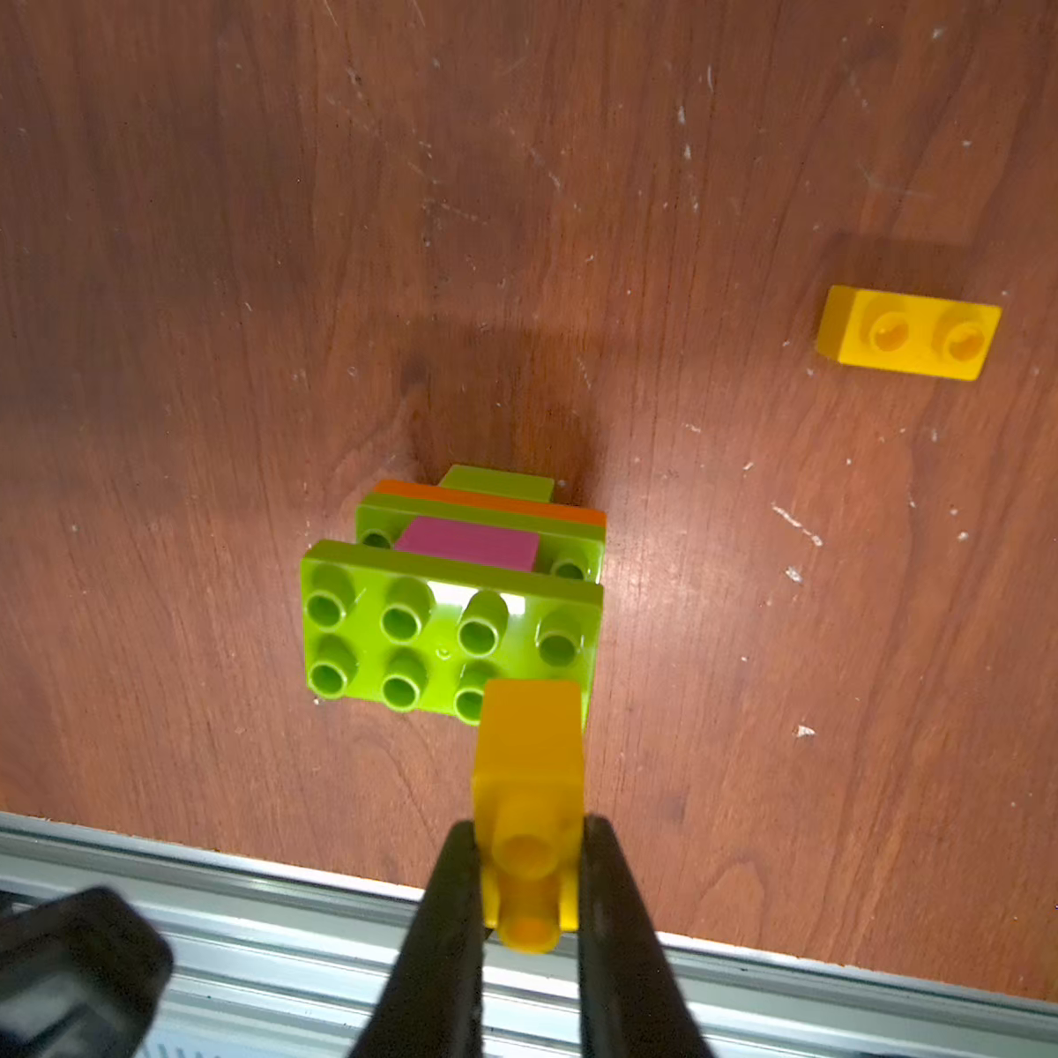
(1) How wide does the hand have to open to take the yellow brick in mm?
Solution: 16 mm
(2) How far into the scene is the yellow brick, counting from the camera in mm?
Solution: 85 mm
